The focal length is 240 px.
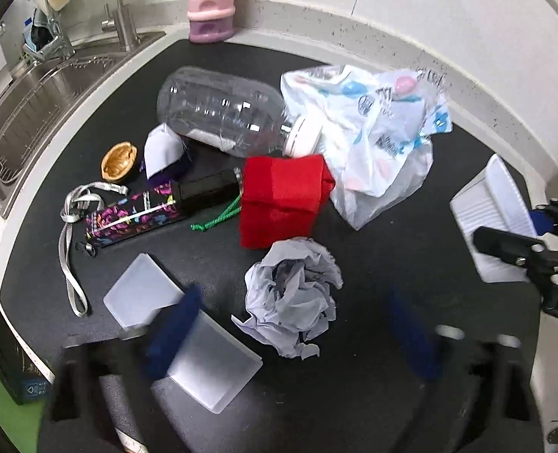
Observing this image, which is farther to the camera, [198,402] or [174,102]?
[174,102]

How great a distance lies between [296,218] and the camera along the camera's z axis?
0.127m

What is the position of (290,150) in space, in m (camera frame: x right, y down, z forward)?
(0.008, -0.051, 0.153)

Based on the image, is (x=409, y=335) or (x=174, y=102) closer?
(x=409, y=335)

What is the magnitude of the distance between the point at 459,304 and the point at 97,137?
391 mm

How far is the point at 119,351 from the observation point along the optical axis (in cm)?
5.9

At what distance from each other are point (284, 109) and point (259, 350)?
0.548 ft

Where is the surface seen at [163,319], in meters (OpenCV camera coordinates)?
(-0.045, 0.036, 0.079)

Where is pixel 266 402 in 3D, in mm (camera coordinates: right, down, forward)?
(-9, 112, 120)

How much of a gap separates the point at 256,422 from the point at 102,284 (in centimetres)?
14.4

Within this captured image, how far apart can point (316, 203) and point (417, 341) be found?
0.283 feet

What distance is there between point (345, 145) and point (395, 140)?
0.050 m

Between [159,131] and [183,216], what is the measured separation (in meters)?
0.066

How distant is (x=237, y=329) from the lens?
137 millimetres

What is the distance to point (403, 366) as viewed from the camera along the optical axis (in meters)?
0.133

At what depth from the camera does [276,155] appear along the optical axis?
0.561 feet

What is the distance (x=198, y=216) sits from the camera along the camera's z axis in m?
0.163

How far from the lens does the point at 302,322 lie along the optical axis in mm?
106

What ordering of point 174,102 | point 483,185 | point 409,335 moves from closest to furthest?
point 409,335
point 483,185
point 174,102

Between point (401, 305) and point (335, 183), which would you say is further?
point (335, 183)

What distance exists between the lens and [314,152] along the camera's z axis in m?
0.154

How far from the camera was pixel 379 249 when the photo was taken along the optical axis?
0.167 m

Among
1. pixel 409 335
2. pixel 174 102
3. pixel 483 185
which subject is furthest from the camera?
pixel 174 102
